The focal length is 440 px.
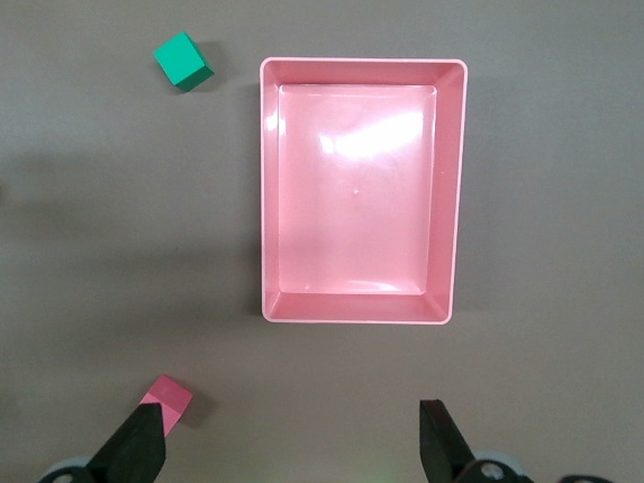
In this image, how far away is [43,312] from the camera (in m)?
0.662

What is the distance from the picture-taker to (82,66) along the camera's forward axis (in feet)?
1.965

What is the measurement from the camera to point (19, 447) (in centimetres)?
70.2

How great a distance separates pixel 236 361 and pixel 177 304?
0.413 ft

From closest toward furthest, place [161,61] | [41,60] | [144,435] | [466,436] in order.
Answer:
[144,435] < [161,61] < [41,60] < [466,436]

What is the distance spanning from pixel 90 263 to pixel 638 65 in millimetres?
825

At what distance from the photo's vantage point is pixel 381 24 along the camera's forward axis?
1.920ft

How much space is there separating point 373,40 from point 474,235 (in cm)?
30.6

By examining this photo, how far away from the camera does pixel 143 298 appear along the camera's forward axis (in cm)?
65.6

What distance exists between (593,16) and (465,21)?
0.169m

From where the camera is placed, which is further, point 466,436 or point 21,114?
point 466,436

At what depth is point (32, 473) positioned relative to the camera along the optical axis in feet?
2.331

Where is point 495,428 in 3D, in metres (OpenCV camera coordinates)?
(0.276, 0.299, 0.685)

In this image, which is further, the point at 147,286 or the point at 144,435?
the point at 147,286

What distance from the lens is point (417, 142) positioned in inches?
24.01

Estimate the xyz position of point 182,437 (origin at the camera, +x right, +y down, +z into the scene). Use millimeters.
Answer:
(-226, 319, 696)

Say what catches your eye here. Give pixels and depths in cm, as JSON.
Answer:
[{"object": "pink tray", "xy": [357, 316], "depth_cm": 56.6}]

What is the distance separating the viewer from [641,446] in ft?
2.253
